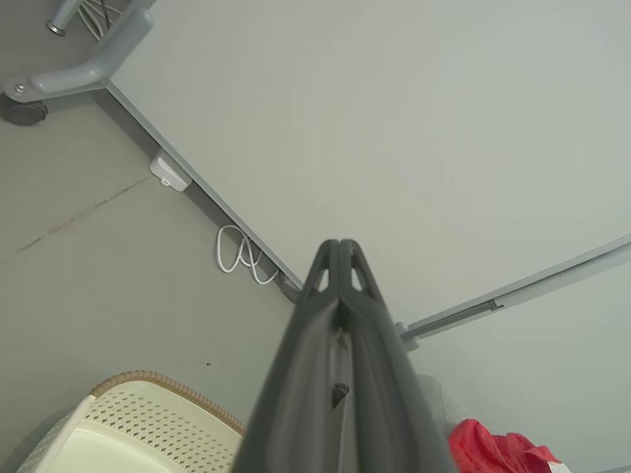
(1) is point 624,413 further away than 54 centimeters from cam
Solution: yes
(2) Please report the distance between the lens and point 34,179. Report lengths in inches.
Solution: 23
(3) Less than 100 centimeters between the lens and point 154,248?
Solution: yes
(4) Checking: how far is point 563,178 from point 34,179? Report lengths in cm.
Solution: 102
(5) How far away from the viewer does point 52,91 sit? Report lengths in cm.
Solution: 60
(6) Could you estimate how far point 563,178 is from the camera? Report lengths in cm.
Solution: 64
